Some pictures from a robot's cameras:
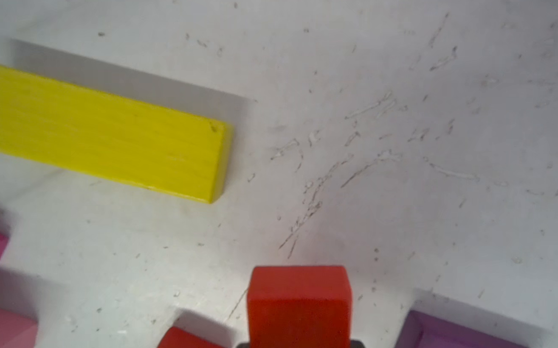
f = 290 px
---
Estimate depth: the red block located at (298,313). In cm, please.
Approximately 7.5 centimetres

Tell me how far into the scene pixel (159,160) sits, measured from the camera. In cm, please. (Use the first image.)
Approximately 10.7 centimetres

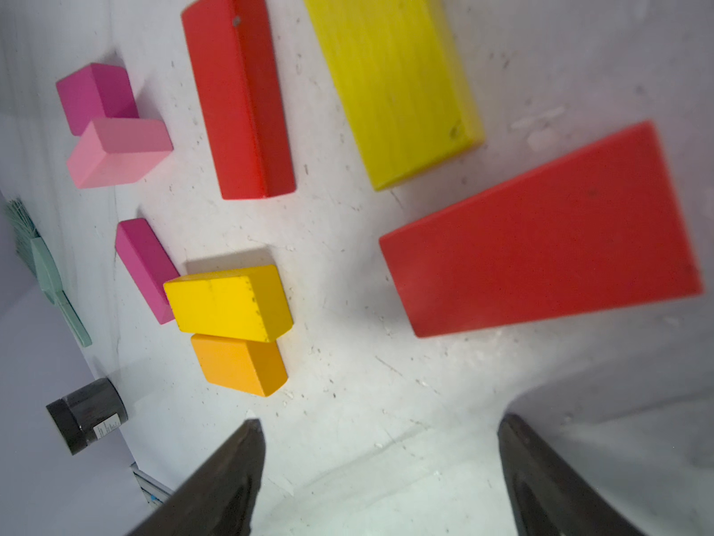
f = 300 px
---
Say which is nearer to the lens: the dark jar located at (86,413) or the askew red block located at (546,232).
The askew red block

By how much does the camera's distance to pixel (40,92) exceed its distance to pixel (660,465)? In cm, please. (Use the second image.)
Approximately 18.7 centimetres

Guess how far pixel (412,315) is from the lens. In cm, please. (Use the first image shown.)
Approximately 11.6 centimetres

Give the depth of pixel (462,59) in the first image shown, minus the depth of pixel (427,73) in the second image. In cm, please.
4.5 centimetres

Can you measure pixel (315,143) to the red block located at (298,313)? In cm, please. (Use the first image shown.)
Approximately 6.3 centimetres

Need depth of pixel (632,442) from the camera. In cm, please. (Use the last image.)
Approximately 7.4 centimetres

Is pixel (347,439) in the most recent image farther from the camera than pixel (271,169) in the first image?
Yes

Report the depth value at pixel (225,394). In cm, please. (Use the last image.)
Approximately 22.1 centimetres

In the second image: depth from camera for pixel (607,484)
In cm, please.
Approximately 8.1 centimetres

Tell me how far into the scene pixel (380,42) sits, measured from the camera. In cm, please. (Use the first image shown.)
Approximately 11.1 centimetres

